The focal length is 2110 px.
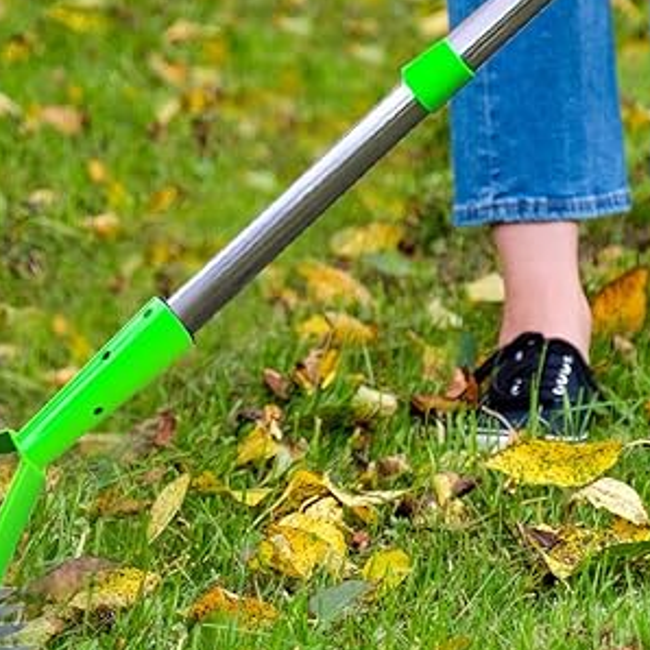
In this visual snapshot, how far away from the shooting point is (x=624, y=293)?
267 cm

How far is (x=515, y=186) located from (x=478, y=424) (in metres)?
0.27

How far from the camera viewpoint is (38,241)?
3.20 m

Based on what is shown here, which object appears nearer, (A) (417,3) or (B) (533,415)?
(B) (533,415)

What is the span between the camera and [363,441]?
7.88 feet

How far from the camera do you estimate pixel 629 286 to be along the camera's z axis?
2.67 metres

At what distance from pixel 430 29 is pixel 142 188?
1058 millimetres

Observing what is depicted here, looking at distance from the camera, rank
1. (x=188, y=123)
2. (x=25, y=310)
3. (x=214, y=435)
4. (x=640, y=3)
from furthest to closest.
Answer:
(x=640, y=3)
(x=188, y=123)
(x=25, y=310)
(x=214, y=435)

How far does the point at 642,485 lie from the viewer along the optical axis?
2270 mm

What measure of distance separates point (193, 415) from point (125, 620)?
0.55 m

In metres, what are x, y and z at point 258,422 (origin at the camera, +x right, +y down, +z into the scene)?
(-0.08, 0.11, 2.45)

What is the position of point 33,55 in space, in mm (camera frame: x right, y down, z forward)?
(-551, -510, 3960)

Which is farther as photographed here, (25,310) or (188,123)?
(188,123)

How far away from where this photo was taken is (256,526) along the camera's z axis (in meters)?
2.20

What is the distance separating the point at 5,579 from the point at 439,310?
33.5 inches

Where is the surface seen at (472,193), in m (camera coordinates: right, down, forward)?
(0.17, -0.15, 2.44)

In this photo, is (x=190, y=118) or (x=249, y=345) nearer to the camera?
(x=249, y=345)

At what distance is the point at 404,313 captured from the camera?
9.25 ft

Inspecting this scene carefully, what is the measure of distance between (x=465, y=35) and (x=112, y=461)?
26.8 inches

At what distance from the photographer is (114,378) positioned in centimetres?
197

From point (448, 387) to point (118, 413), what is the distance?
0.43 meters

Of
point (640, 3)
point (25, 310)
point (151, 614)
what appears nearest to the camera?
point (151, 614)

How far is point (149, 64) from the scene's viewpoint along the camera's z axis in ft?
13.0
